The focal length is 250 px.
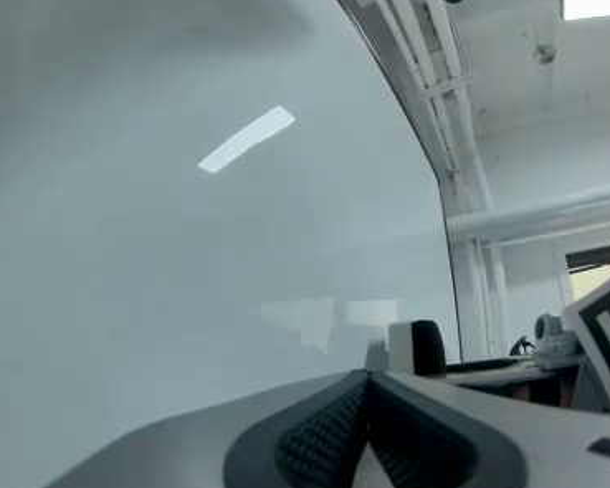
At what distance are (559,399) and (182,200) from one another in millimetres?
230

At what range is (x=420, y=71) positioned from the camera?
129.4 cm

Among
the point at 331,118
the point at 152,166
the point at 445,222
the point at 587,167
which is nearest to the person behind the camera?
the point at 152,166

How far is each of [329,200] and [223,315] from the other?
113 millimetres

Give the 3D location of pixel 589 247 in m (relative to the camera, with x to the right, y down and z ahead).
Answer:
(2.490, 0.018, 1.327)

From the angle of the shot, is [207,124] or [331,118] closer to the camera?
[207,124]

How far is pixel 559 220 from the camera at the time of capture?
1.282 m

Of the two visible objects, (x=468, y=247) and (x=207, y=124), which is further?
(x=468, y=247)

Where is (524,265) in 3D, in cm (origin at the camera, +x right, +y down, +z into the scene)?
(189.0, 18.8, 163.3)

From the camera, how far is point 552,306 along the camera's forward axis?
1413 millimetres

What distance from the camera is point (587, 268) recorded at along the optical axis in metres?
1.350

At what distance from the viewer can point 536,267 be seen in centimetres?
157.3

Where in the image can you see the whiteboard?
(86, 156)

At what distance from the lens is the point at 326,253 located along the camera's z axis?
0.166 m

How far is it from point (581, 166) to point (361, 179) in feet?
8.970

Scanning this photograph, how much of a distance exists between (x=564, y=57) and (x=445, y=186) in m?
1.708

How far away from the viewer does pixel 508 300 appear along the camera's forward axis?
1.637m

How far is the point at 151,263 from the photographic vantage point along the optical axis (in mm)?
86
